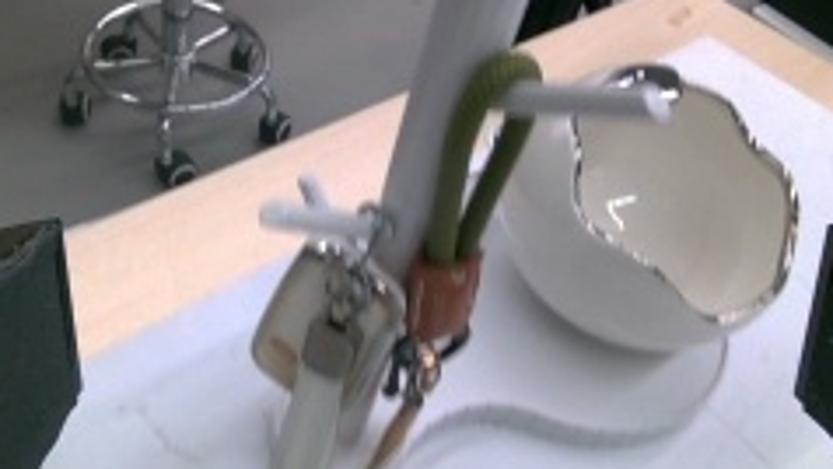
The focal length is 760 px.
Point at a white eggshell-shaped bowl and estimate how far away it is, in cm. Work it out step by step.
Pixel: (645, 204)
Endpoints: (516, 257), (792, 191)
Size in the image = sqrt((792 - 516)**2 + (257 - 191)**2) = 284 px
Physical size ~ 13.6 cm
Depth = focal length * physical size / size in the image = 760 * 13.6 / 284 = 36.4 cm
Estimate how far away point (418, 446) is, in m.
0.32
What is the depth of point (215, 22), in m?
1.52
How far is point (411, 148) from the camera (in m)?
0.20
